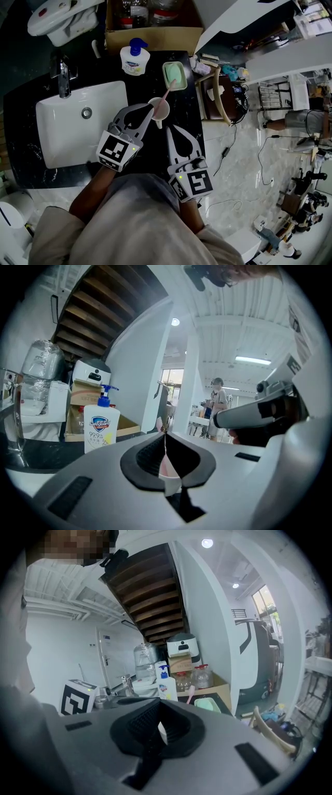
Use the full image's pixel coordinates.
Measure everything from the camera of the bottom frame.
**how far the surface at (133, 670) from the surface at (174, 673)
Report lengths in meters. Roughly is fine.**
2.8 m

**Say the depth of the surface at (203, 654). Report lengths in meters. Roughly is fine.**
1.2 m

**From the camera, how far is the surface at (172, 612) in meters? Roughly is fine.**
1.7 m

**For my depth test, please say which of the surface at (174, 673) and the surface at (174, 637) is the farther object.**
The surface at (174, 637)

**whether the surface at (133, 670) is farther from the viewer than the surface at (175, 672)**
Yes

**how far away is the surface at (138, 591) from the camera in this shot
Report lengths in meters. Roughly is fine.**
1.2 m

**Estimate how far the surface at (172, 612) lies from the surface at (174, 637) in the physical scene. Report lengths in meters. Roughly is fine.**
0.9 m

